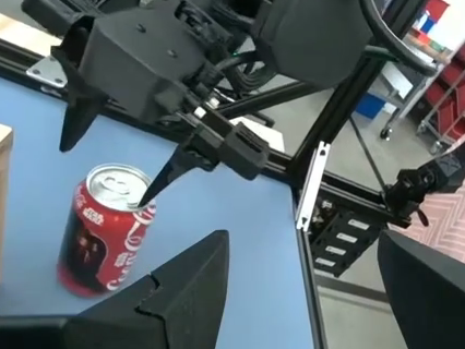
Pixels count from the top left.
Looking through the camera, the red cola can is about 27.7 cm away.
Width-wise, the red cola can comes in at 6.1 cm.
